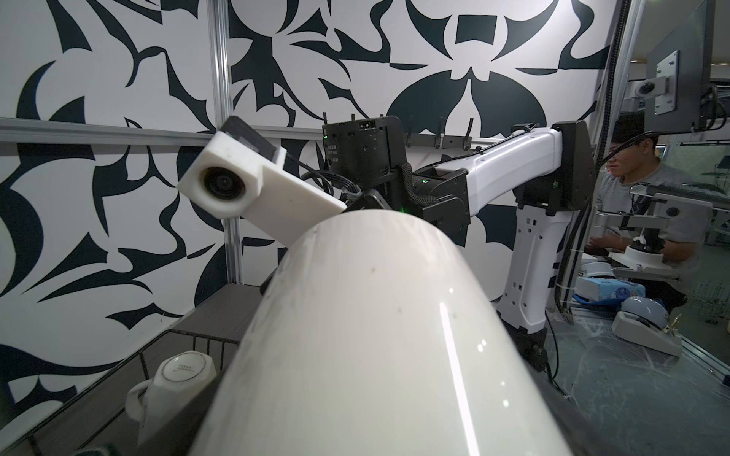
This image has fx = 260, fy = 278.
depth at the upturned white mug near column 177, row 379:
329 mm
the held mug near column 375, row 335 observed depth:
49 mm
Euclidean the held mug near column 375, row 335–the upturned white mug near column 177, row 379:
395 mm
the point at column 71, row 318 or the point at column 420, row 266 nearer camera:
the point at column 420, row 266
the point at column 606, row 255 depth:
1092 mm
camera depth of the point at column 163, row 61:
581 mm
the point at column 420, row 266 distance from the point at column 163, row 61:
788 mm
